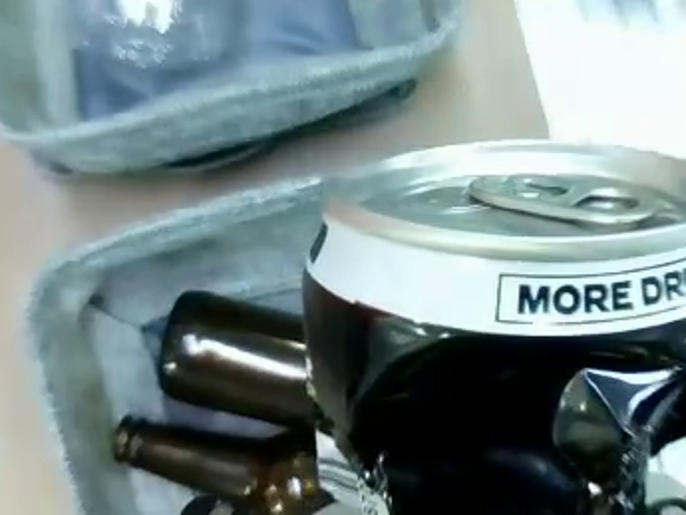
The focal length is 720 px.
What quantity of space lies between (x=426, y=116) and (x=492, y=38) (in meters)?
0.06

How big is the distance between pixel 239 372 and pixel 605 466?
241 mm

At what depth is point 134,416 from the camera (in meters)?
0.34

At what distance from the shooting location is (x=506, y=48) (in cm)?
38.5

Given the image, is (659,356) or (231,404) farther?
(231,404)

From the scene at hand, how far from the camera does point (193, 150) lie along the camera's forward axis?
0.33 meters

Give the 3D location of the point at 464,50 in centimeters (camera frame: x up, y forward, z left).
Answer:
(11.5, 38.5, -6.6)

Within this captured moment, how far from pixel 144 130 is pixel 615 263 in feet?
0.78

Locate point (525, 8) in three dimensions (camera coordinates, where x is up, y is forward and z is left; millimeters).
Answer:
(196, 532, -142)

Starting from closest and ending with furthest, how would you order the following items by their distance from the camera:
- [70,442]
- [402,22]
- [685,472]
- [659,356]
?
[659,356] → [70,442] → [402,22] → [685,472]

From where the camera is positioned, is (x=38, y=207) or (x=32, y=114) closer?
(x=32, y=114)

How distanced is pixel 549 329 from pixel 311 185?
0.21m

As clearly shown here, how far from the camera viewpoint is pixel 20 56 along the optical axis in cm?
33.2

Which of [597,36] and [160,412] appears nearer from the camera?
[160,412]

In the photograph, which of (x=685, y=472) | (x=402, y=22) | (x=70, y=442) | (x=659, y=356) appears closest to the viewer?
(x=659, y=356)

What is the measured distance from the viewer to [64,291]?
0.32 meters

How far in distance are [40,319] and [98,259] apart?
1.49 inches

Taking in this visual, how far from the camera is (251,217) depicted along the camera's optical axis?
30.9 cm

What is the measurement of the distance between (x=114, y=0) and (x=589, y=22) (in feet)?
1.18

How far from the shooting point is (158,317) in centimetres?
36.8

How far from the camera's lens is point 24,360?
380mm

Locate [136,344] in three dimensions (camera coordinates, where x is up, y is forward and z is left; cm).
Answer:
(-4.6, 36.6, 10.8)

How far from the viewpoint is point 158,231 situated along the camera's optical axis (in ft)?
0.99
